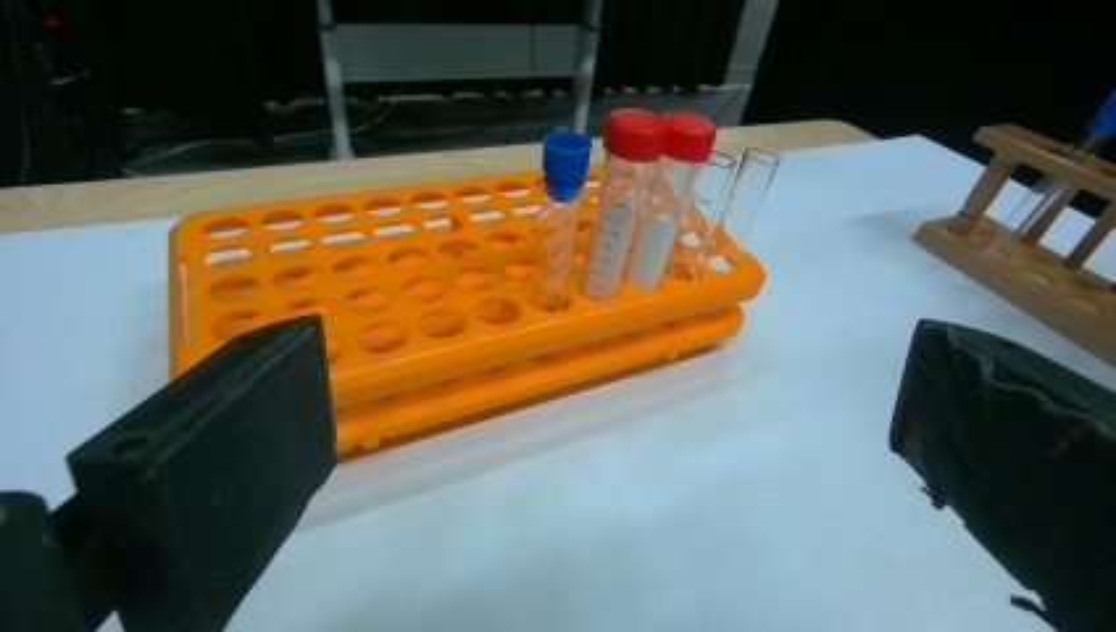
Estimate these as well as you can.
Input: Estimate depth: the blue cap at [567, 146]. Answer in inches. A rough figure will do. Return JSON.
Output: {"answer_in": 8}
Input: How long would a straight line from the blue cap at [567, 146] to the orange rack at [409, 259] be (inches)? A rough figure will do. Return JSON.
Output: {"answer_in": 4}
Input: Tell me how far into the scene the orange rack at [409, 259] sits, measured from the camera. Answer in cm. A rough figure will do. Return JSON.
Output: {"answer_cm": 25}
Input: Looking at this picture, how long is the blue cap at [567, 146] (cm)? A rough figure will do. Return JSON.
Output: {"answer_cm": 2}
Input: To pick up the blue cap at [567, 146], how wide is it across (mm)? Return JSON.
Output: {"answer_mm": 15}
